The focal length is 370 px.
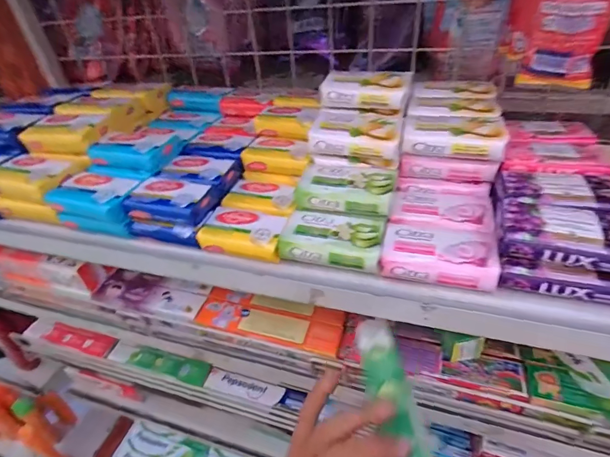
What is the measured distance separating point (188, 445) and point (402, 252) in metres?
0.793

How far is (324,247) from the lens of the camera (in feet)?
0.963

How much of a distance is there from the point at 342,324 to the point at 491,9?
0.366 m

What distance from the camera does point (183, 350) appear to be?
0.446m

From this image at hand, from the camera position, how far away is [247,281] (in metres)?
0.617

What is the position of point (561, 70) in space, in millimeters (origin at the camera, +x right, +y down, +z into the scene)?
(195, -120, 280)

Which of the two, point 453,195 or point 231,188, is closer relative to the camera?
point 453,195

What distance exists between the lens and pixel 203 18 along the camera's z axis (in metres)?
0.536

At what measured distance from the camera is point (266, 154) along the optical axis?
1.261 ft

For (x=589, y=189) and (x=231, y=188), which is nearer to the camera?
(x=589, y=189)

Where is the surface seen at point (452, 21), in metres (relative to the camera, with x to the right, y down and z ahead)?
(0.164, -0.232, 0.408)

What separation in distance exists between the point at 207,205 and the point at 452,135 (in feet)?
0.736

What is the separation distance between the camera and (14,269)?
487 mm

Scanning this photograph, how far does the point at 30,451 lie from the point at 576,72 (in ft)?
3.890

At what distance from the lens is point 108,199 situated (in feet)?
1.099

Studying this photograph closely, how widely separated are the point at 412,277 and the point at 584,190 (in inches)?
5.79

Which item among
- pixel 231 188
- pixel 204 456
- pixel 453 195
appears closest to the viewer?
pixel 453 195

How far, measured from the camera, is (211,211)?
13.56 inches

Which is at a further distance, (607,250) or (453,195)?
(453,195)

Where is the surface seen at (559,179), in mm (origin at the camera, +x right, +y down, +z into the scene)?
(204, -39, 299)

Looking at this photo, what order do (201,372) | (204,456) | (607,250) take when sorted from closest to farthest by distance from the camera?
(607,250) < (201,372) < (204,456)

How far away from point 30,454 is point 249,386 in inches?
28.06

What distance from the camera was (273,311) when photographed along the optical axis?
0.412 metres
